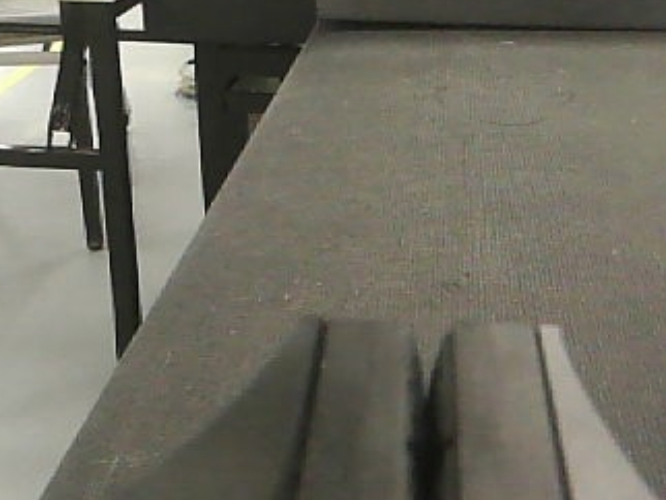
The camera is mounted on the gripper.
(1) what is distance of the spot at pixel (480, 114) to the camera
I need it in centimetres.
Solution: 75.0 centimetres
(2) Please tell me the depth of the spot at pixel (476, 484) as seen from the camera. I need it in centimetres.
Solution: 8.6 centimetres
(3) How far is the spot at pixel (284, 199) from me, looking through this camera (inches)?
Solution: 23.8 inches
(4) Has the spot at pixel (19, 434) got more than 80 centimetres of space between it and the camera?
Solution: yes
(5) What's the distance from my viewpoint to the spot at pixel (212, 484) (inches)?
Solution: 3.3 inches
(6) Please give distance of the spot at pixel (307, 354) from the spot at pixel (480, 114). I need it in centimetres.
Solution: 66.3 centimetres
